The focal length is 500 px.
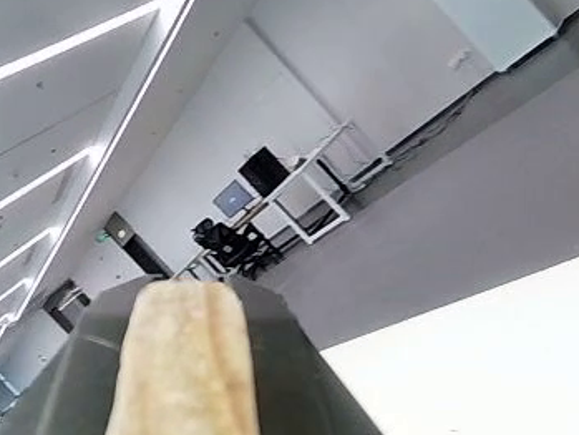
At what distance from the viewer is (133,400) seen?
6.1 cm

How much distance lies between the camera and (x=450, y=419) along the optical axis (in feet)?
1.202

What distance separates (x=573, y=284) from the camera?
0.409 m

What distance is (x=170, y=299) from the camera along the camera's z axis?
0.248 feet

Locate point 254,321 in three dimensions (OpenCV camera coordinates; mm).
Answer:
(-5, 16, 76)

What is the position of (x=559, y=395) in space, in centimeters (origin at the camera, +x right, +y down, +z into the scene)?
(15.5, 10.5, 32.2)

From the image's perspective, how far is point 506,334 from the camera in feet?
1.343

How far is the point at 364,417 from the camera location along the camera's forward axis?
7.0 cm

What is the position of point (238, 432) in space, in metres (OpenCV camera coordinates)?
(-0.006, 0.026, 0.060)

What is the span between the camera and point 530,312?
0.414m

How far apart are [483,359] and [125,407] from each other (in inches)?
15.20

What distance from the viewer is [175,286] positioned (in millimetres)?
79

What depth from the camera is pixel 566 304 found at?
39.5 cm
